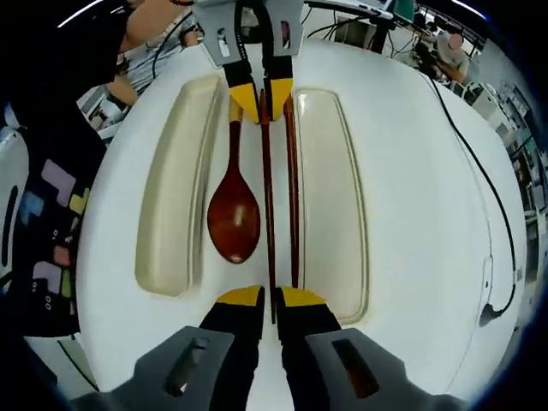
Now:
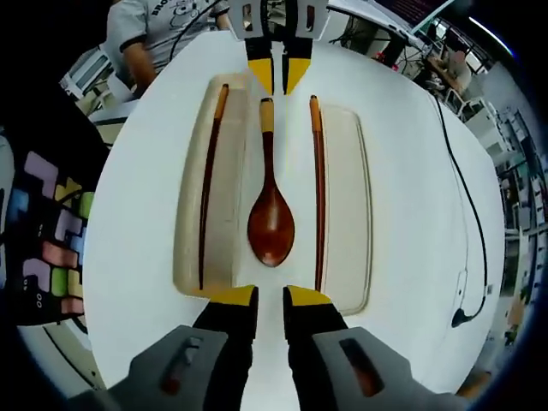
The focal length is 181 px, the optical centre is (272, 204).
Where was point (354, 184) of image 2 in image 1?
[335, 164]
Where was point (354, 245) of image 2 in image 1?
[341, 236]
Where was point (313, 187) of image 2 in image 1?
[284, 172]
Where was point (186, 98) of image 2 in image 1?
[162, 107]
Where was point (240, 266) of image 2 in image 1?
[202, 263]
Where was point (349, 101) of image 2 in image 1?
[326, 83]
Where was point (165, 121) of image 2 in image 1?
[143, 129]
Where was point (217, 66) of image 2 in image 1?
[193, 73]
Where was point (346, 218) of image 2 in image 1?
[328, 204]
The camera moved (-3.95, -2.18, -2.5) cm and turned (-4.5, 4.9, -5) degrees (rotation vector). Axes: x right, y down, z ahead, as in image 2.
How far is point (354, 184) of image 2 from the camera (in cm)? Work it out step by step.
Same point in image 1: (335, 164)
Lens distortion: too large to triangulate
Estimated depth ≈ 17.5 cm
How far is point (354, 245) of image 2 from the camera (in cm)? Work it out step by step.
Same point in image 1: (341, 236)
Lens distortion: too large to triangulate
Estimated depth ≈ 16.0 cm
